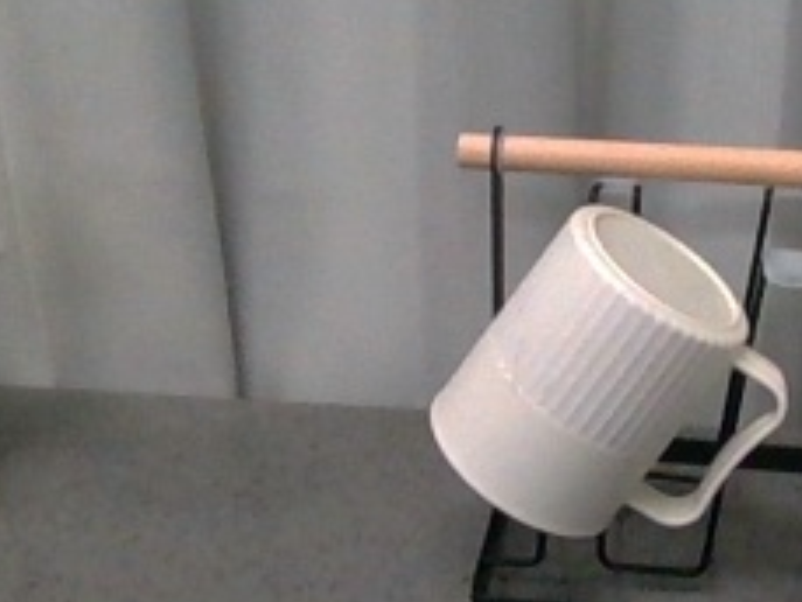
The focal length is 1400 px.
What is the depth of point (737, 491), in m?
0.636
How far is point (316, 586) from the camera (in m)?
0.577
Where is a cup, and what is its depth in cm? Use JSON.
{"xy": [621, 330], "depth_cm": 46.6}
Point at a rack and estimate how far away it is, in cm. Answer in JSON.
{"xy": [786, 568], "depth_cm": 58.3}
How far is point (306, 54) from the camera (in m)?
0.620
